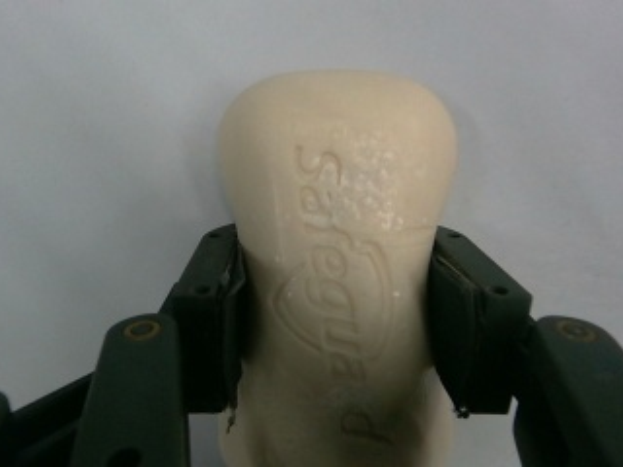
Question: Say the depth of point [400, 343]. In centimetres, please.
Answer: Approximately 7.1 centimetres

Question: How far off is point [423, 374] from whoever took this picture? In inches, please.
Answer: Approximately 3.0 inches

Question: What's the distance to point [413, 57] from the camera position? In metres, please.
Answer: Approximately 0.111 metres

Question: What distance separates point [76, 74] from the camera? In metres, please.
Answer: Approximately 0.108 metres

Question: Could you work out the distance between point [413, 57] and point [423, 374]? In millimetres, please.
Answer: Approximately 80 millimetres

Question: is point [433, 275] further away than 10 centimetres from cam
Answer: No

